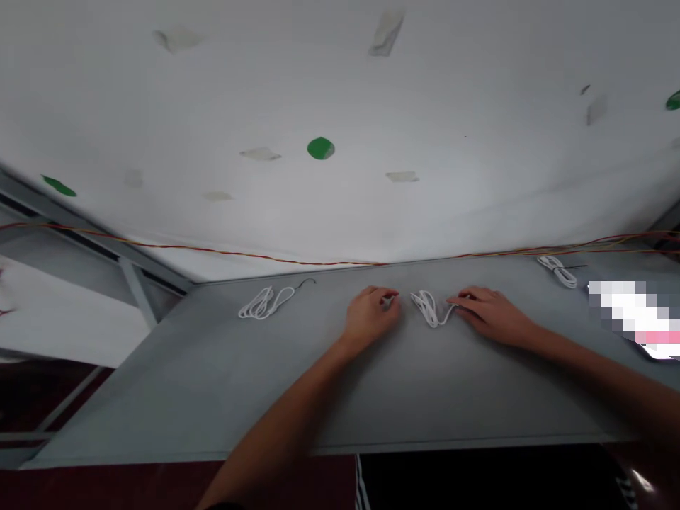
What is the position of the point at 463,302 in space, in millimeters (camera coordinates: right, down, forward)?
(209, 108, 347)

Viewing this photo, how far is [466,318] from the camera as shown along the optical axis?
0.35 m

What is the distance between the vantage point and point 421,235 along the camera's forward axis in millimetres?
479

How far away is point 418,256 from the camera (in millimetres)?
518

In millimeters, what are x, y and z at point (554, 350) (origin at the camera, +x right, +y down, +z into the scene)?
(278, 169, 241)

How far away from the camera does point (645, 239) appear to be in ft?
1.19

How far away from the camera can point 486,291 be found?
0.34 metres

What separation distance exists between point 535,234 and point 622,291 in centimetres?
26.3

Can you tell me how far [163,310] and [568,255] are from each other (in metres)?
0.96

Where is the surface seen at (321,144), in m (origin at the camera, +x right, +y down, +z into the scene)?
(-0.022, -0.210, 0.338)

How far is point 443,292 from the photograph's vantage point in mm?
433

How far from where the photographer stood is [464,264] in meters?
0.49

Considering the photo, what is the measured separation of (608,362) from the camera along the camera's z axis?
21.1 cm

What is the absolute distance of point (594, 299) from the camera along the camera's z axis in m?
0.30
